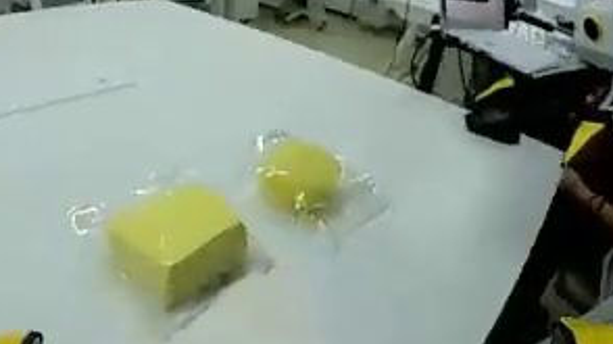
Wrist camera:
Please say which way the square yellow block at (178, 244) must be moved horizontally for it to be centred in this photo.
right
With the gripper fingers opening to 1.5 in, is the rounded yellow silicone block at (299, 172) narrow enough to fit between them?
Nope
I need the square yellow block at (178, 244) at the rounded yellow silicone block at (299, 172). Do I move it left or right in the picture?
right
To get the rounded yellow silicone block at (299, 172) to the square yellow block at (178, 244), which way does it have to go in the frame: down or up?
down
